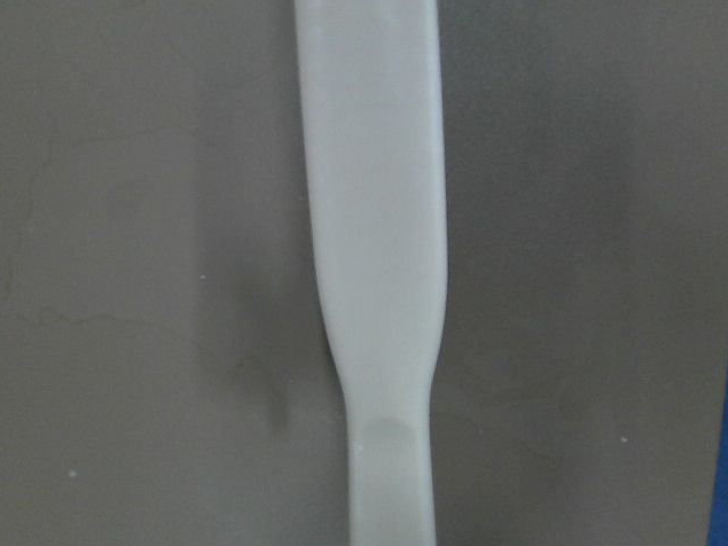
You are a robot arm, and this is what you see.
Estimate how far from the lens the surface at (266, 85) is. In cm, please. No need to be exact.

around 20cm

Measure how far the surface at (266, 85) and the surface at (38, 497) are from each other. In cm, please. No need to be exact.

around 19cm

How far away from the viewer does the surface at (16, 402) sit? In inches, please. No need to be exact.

around 9in

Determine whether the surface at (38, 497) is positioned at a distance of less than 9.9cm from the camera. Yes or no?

no

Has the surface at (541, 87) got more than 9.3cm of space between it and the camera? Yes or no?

yes

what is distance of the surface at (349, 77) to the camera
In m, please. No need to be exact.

around 0.16m

